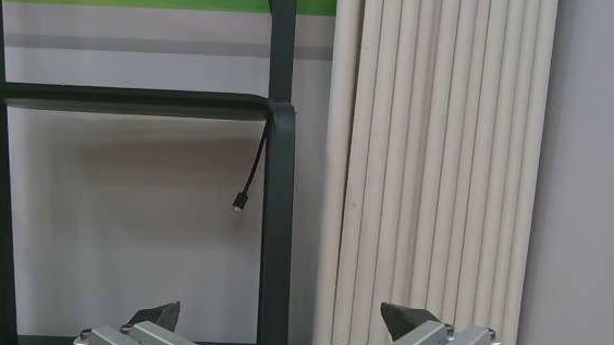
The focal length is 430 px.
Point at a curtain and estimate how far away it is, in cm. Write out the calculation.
Position in the image: (441, 144)
Edges: (327, 154), (537, 179)
Size in the image = √((537 − 327)² + (179 − 154)²) = 211 px
Real size ≈ 37.0 cm
Distance from the camera = focal length × real size / size in the image = 430 × 37.0 / 211 = 75.4 cm
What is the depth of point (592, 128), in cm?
65.6
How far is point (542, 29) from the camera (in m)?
0.703
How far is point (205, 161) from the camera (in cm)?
89.8
